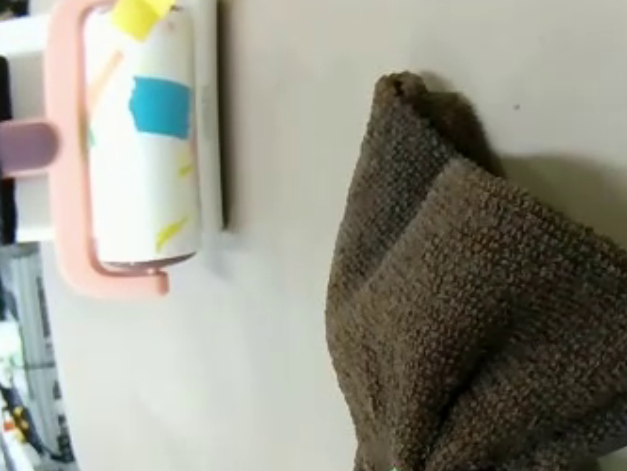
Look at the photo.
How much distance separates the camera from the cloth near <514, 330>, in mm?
122
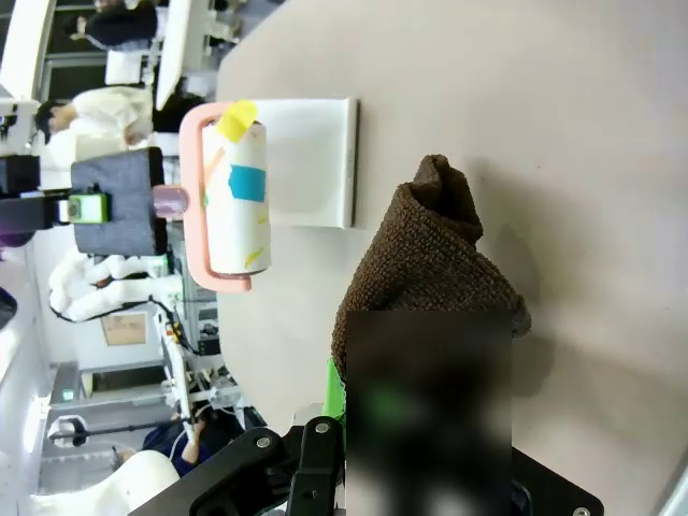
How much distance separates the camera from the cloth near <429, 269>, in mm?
117
